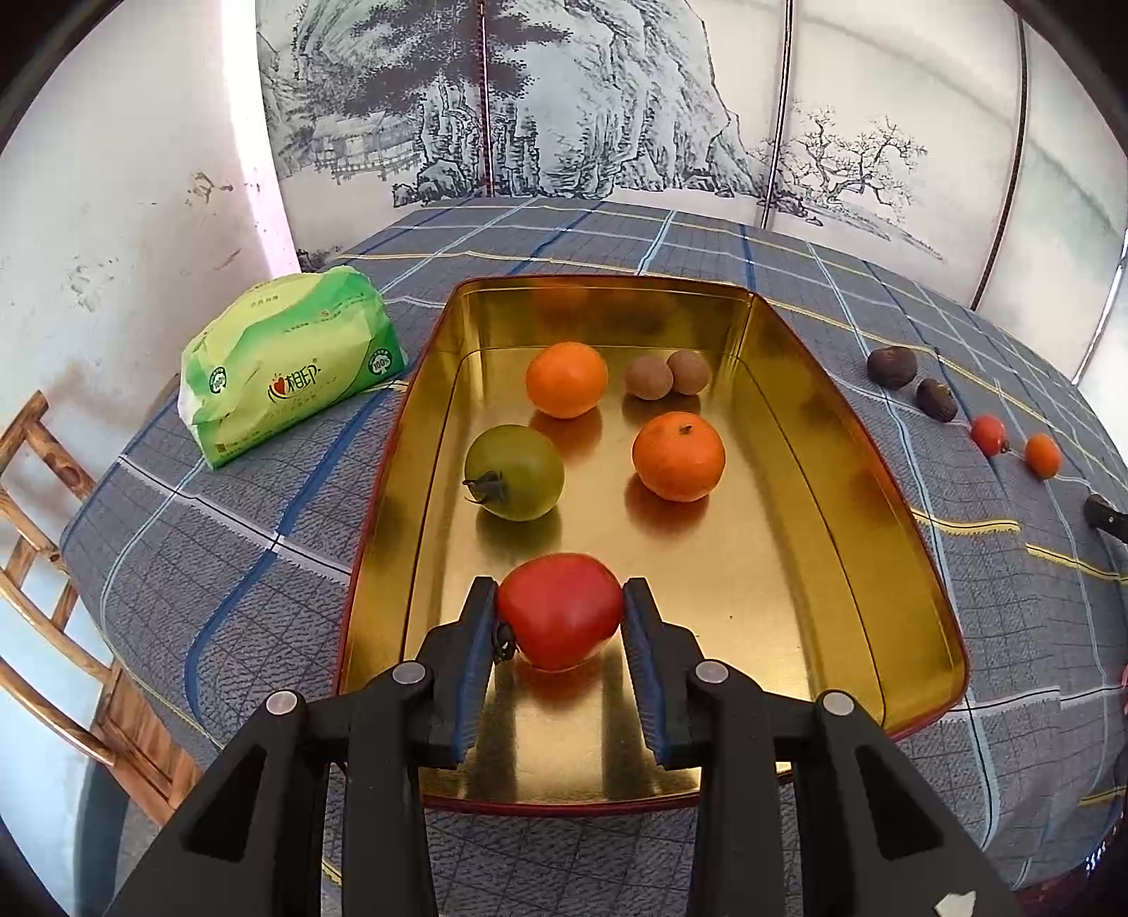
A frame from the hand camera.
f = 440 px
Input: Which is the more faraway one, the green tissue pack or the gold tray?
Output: green tissue pack
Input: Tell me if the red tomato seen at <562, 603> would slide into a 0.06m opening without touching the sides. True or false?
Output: true
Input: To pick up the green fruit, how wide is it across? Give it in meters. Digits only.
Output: 0.038
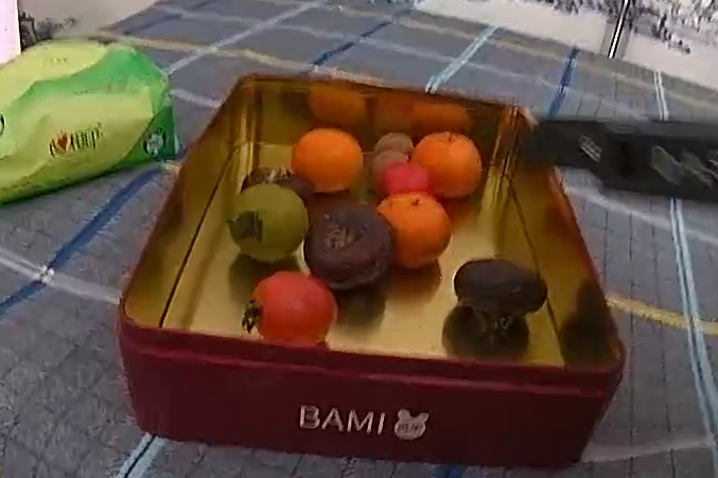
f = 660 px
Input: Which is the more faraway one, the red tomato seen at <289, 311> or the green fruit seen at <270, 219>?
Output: green fruit
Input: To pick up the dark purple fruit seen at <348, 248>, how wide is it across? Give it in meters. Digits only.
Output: 0.039
